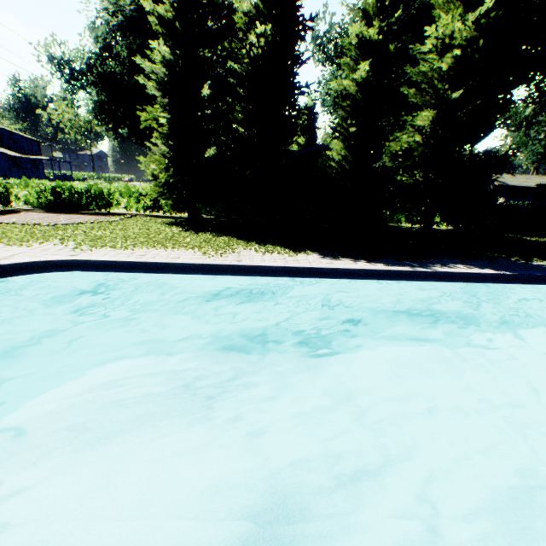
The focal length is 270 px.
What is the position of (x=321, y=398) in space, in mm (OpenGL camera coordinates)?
(1188, -3101, -6727)

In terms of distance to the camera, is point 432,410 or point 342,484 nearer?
point 342,484

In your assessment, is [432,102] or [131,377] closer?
[131,377]

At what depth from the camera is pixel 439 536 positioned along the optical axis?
13.5ft

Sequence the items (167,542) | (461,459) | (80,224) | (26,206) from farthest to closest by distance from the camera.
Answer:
1. (26,206)
2. (80,224)
3. (461,459)
4. (167,542)

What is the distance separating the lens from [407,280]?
8.95 m

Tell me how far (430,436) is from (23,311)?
35.5ft

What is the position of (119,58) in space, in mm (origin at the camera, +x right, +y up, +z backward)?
(-13740, 19145, -24359)

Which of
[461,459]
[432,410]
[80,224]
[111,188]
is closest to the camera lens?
[461,459]

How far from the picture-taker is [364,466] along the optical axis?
5.13 metres

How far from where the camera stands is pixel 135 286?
8.36m

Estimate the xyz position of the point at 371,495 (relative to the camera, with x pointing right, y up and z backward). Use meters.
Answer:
(1.68, -3.79, -4.65)

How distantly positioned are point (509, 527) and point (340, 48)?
92.8 ft

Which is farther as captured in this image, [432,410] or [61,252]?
[61,252]

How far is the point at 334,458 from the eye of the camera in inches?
208

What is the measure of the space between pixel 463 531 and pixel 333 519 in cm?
197

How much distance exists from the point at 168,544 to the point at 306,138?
63631mm

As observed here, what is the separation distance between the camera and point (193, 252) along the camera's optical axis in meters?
9.46

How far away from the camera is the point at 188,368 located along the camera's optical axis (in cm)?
781

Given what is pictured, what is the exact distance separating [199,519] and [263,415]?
7.30 ft

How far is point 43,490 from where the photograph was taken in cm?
473

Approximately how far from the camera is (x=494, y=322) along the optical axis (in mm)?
9719

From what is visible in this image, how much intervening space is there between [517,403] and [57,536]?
949 centimetres
